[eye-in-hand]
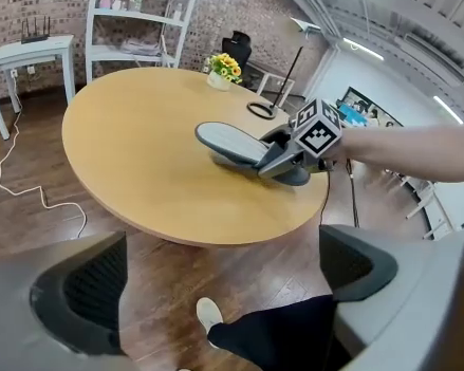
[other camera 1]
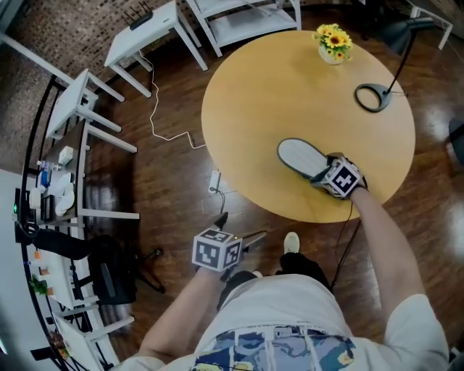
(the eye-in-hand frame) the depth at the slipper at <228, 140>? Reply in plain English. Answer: Relative to the camera, the slipper at <228, 140> sits at a depth of 34.5 centimeters.
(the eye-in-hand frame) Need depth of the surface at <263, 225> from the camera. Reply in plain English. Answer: The surface at <263, 225> lies at roughly 33.1 centimeters from the camera.
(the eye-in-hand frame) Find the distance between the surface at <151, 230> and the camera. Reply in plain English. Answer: The distance between the lens and the surface at <151, 230> is 24.5 centimeters.
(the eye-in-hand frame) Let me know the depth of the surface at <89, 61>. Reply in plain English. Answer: The estimated depth of the surface at <89, 61> from the camera is 84.2 centimeters.
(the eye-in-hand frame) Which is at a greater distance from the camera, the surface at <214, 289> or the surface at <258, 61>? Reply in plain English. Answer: Comparing how far the surface at <214, 289> and the surface at <258, 61> are from the camera, the farther is the surface at <258, 61>.
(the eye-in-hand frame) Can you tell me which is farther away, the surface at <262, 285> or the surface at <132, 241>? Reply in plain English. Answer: Comparing how far the surface at <262, 285> and the surface at <132, 241> are from the camera, the farther is the surface at <262, 285>.
